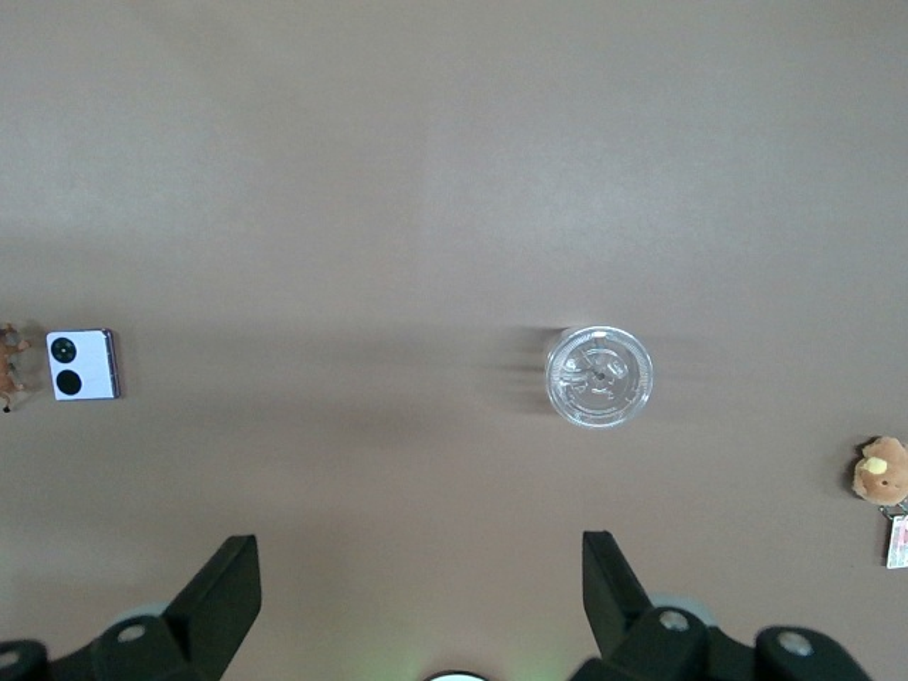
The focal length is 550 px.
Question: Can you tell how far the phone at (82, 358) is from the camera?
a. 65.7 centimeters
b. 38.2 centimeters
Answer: a. 65.7 centimeters

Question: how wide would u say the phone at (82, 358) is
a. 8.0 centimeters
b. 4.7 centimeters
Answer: a. 8.0 centimeters

